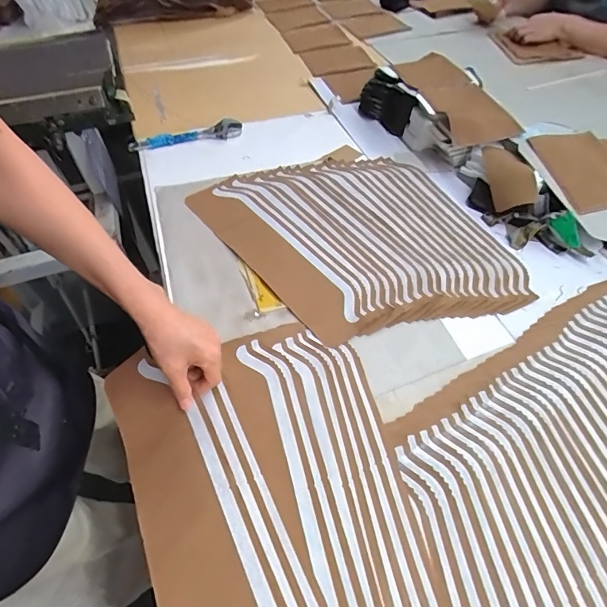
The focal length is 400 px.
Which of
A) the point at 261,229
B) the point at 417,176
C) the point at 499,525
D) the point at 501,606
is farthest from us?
the point at 417,176

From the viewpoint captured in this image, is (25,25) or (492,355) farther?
(25,25)

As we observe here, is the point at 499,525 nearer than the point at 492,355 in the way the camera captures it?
Yes

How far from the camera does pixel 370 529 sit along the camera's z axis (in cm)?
40.8

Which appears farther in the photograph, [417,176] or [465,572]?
[417,176]

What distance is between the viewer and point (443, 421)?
18.83 inches

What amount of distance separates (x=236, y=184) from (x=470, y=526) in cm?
65.0

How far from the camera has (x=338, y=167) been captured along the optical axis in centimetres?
80.3

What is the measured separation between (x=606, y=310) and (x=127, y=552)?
98.6 cm

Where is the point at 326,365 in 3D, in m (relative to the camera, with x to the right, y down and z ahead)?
(0.030, 0.081, 0.520)

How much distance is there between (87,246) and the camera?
394 mm

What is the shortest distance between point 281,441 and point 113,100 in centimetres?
68.0

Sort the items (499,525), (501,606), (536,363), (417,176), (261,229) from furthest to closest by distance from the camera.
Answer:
(417,176) > (261,229) > (536,363) > (499,525) > (501,606)

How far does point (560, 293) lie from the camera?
0.622m

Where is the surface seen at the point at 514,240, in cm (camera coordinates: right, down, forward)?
(36.8, -11.0, 69.2)

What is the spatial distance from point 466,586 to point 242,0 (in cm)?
175.0

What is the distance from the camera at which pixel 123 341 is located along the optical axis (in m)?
1.314

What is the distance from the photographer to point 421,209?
29.18 inches

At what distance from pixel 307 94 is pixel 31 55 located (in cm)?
62.1

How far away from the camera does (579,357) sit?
549mm

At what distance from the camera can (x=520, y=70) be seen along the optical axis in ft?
4.121

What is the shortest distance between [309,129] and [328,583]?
3.109 feet

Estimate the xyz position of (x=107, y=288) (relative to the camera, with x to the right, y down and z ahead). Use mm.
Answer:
(-201, -16, 407)
